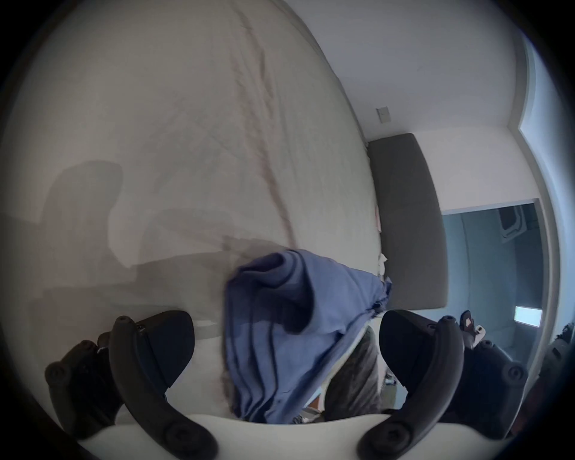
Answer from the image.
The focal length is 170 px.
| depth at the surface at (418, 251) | 92.7 centimetres |
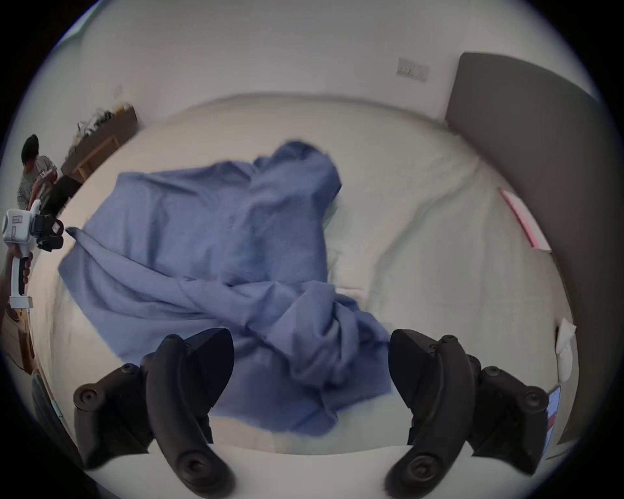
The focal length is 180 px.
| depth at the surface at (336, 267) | 18.0 centimetres |
